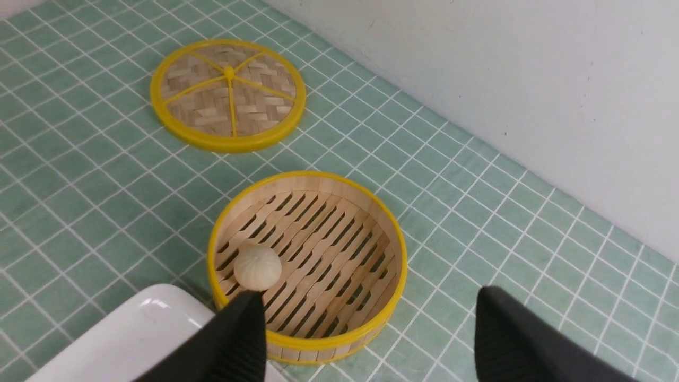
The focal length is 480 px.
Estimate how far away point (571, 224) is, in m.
0.692
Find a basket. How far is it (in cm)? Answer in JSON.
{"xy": [305, 213], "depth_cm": 61.4}
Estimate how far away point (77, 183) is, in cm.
63.3
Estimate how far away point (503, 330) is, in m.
0.098
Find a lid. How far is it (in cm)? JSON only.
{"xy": [227, 86], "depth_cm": 71.7}
